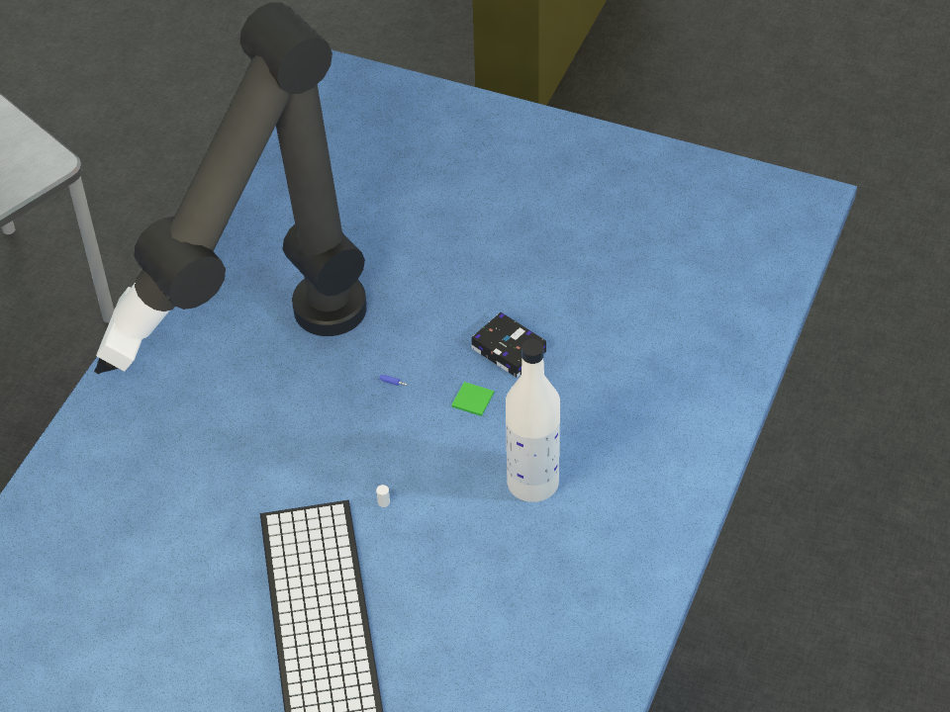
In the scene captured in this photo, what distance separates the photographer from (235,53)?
4783 millimetres

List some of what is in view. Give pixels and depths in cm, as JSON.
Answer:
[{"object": "tile", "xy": [472, 399], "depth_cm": 292.4}, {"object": "keyboard", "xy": [320, 610], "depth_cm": 267.3}]

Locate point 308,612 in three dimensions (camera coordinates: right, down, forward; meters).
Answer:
(-0.231, 0.355, 2.668)

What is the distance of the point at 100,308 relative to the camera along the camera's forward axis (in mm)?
4185

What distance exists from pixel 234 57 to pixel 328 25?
25.6cm

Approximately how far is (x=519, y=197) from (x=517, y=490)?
0.62m

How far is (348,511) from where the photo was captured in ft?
9.12

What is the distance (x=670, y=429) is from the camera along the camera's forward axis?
9.457ft

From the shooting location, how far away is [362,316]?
303.0 centimetres

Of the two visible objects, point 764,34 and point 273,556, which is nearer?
point 273,556

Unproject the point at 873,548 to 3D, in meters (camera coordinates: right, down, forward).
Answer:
(0.781, 0.377, 3.779)

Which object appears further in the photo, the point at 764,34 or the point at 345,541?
the point at 764,34

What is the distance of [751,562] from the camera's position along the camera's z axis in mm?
3765

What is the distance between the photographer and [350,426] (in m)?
2.90

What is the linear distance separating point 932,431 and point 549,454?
4.891 feet

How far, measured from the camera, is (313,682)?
8.514ft

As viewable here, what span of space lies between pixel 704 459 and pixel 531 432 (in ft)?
1.02

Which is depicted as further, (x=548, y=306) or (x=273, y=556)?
(x=548, y=306)
